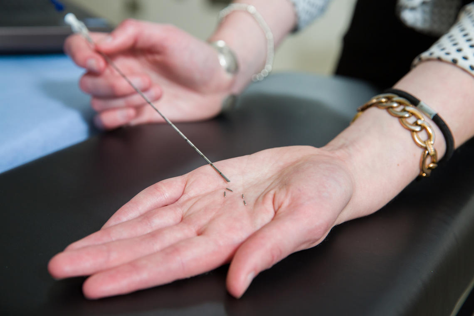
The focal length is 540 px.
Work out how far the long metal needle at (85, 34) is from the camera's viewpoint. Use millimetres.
387

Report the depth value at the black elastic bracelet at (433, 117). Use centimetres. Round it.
31

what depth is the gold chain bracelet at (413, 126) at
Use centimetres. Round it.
31

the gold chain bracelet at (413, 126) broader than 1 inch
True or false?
false

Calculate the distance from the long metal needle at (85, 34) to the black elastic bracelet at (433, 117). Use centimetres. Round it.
24

